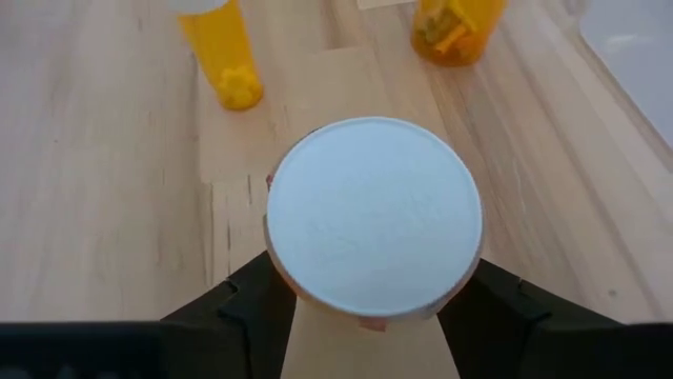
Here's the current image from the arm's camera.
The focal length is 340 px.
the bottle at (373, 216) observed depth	2.7in
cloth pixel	Not in view
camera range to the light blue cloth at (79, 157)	Not visible
